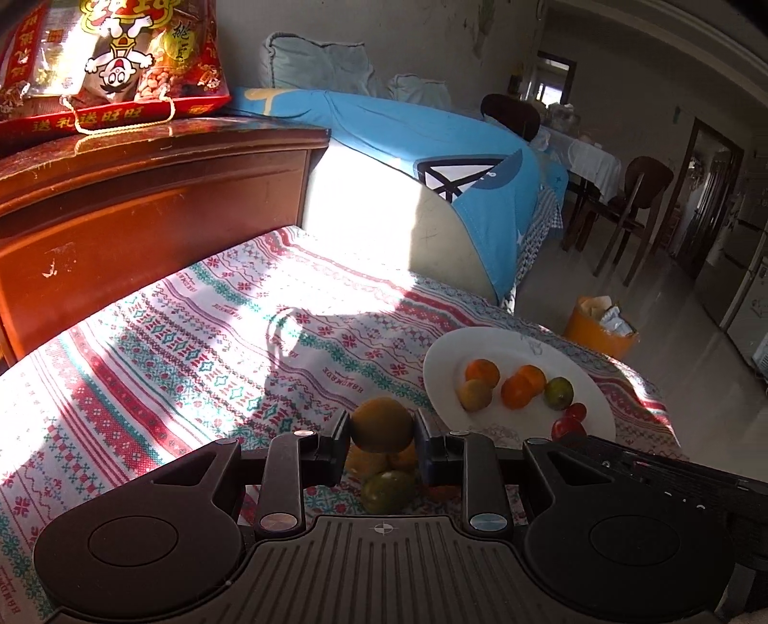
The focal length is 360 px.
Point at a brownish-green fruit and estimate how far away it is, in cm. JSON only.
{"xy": [382, 425], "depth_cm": 13.9}
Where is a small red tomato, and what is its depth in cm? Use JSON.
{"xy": [577, 410], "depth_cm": 30.0}
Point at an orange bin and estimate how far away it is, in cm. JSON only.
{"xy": [582, 330], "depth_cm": 77.2}
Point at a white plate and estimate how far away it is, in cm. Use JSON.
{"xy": [510, 349], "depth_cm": 38.5}
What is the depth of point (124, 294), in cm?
29.6
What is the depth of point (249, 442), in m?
0.225
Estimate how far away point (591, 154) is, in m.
1.912
